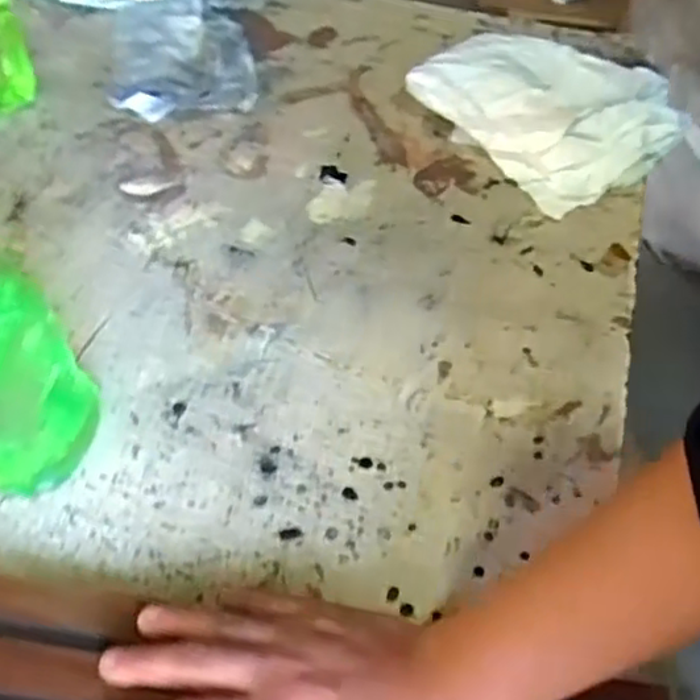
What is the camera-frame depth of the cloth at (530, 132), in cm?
73.8
